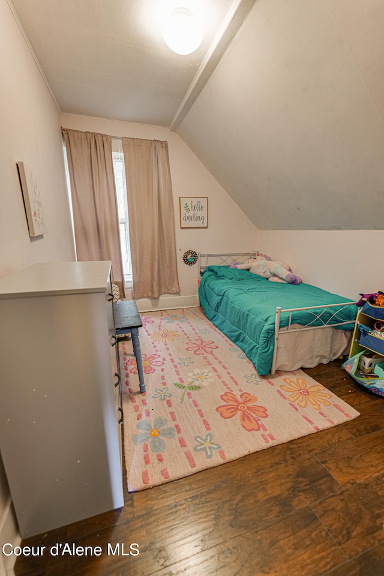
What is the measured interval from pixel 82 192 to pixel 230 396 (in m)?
2.90

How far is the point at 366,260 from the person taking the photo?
2.27 m

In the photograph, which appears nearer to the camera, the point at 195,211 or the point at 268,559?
the point at 268,559

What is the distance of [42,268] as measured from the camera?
1292mm

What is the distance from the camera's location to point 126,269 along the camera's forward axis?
350 cm

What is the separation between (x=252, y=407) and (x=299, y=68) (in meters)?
2.37

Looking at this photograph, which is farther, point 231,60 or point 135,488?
point 231,60

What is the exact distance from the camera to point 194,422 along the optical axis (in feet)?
5.19

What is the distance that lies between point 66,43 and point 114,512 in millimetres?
3006

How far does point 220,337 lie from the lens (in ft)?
9.16

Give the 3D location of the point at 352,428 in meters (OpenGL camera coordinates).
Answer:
(1.05, -0.92, -1.53)

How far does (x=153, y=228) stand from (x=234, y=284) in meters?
1.42

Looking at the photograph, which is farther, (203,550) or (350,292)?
(350,292)

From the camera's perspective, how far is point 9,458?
924 millimetres

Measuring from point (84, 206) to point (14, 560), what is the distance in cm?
305

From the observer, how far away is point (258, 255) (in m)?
3.96

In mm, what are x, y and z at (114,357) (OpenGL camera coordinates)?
(-428, -388, -1289)

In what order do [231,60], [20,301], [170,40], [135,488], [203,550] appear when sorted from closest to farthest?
[20,301]
[203,550]
[135,488]
[170,40]
[231,60]

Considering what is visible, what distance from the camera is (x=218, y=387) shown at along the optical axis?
1923mm

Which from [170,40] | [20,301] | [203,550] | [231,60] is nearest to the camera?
[20,301]

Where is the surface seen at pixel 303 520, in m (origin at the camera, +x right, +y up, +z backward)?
(0.50, -1.05, -1.05)

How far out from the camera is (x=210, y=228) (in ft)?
12.3

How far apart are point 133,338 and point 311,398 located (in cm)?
144
